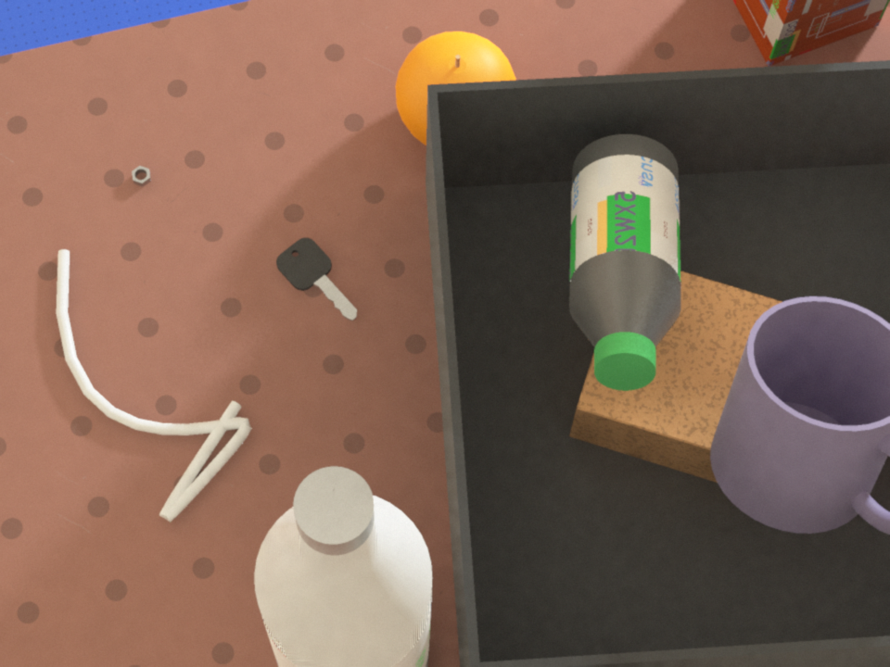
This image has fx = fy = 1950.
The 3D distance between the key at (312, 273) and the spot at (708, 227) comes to 0.223 m.
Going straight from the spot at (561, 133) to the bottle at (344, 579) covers 0.355 m.
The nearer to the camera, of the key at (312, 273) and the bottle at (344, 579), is the bottle.
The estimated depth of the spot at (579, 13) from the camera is 1.142 m.
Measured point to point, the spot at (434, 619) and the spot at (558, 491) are 0.095 m apart.
